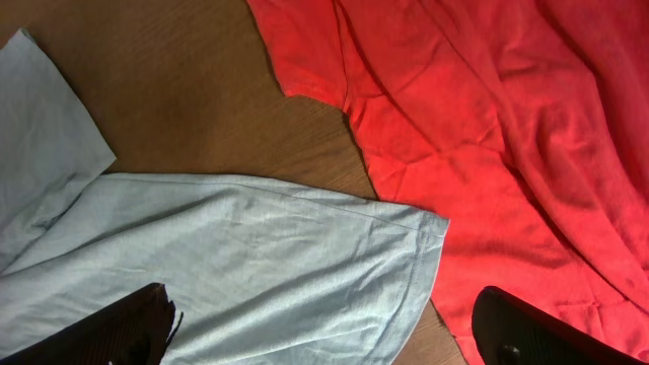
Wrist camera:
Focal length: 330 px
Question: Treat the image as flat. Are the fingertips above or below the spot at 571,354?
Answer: above

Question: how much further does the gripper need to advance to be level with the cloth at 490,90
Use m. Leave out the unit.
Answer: 0.221

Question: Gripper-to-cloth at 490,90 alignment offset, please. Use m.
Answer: 0.145 to the right and 0.025 up

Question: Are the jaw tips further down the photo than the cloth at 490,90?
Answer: yes

